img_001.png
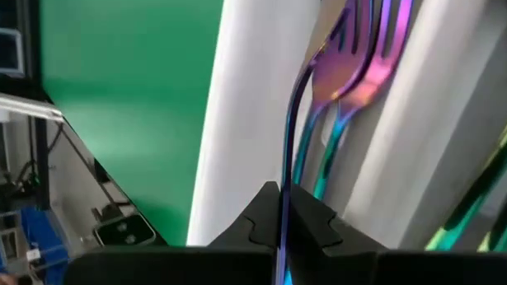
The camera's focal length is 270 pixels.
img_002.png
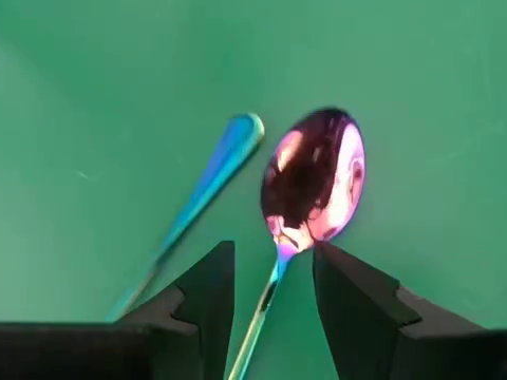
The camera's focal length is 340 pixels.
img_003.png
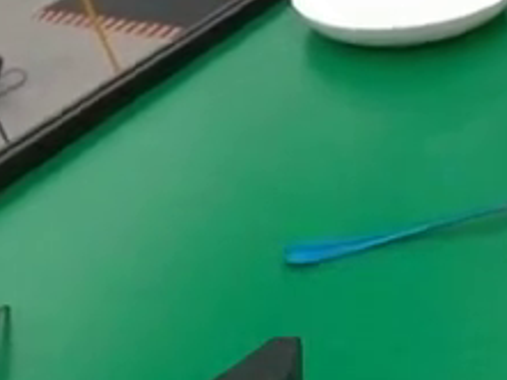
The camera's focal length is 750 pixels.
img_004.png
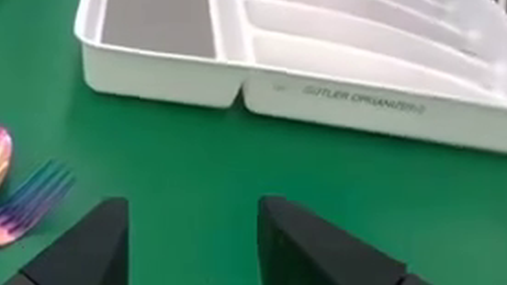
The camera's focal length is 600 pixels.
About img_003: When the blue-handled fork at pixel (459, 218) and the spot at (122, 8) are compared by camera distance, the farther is the spot at (122, 8).
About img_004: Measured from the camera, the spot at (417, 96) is 45 centimetres away.
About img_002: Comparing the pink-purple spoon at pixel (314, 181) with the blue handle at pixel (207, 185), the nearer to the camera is the pink-purple spoon.
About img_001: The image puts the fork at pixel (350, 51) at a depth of 10 centimetres.
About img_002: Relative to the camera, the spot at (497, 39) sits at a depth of 15 centimetres.
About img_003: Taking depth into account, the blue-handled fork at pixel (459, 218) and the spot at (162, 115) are 28 centimetres apart.
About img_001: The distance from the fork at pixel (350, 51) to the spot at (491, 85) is 4 centimetres.
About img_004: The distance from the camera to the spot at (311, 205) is 40 centimetres.
